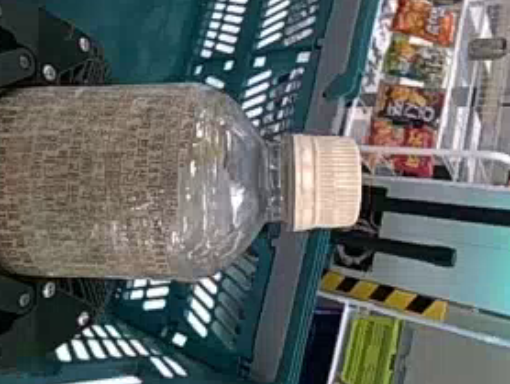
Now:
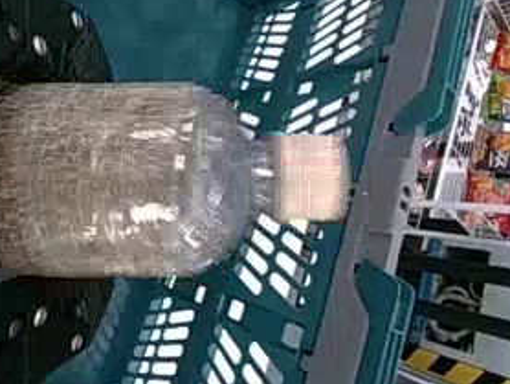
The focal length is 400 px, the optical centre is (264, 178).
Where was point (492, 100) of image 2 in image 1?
[391, 58]
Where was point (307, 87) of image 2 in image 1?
[261, 61]
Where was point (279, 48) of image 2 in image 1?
[236, 26]
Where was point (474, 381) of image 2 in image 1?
[371, 293]
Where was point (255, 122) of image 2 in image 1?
[221, 85]
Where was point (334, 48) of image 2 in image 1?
[282, 33]
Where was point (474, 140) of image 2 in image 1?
[376, 92]
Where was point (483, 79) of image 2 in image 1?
[385, 38]
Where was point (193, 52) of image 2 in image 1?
[162, 24]
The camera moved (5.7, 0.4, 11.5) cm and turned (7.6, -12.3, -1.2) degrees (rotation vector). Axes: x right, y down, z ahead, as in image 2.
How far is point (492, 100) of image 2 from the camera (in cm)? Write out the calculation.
Match in image 1: (391, 58)
Lens distortion: small
Corrected for the turn = (391, 58) rotated by (-7.6, 12.3, 1.2) degrees = (490, 109)
Parallax in y = 109 − 100 = 9 px, too small to triangulate
Depth ≈ 120.1 cm
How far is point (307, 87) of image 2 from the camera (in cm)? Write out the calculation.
Match in image 1: (261, 61)
Lens distortion: small
Corrected for the turn = (261, 61) rotated by (-7.6, 12.3, 1.2) degrees = (349, 116)
Parallax in x = 349 − 307 = 42 px
Pixels from centre = 349 − 264 = 85 px
Depth = (focal length × move right − pixels from centre × move ahead) / parallax = (400 × 5.7 − 85 × 11.5) / 42 = (2280 − 977.5) / 42 = 1302.5 / 42 = 31.0 cm
